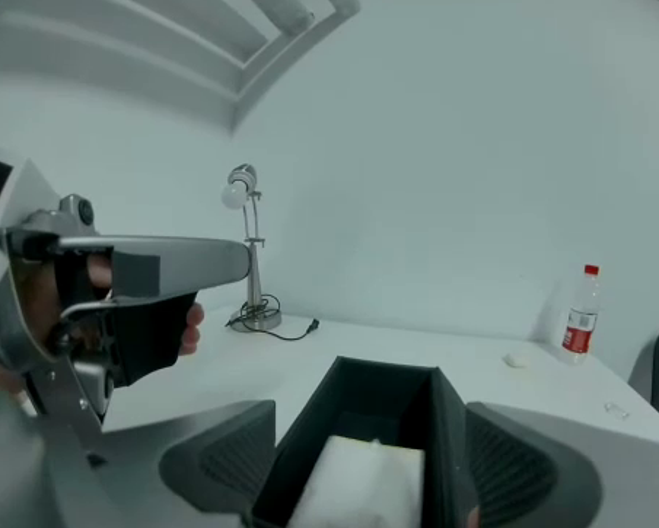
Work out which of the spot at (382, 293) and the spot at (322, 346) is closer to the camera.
The spot at (322, 346), by the look of it.
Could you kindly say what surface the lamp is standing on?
A white tabletop.
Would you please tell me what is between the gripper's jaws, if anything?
A black, open-topped box with something white inside is between the jaws.
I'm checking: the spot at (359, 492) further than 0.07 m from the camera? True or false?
true
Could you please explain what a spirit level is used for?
A spirit level is used to check whether a surface is perfectly horizontal or vertical.
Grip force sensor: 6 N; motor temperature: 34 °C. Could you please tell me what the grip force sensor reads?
The grip force sensor reads 6 N.
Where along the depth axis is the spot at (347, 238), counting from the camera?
About 0.652 m from the camera.
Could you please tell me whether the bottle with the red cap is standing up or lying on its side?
The bottle is standing upright.
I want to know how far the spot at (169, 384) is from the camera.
Somewhere near 0.336 m.
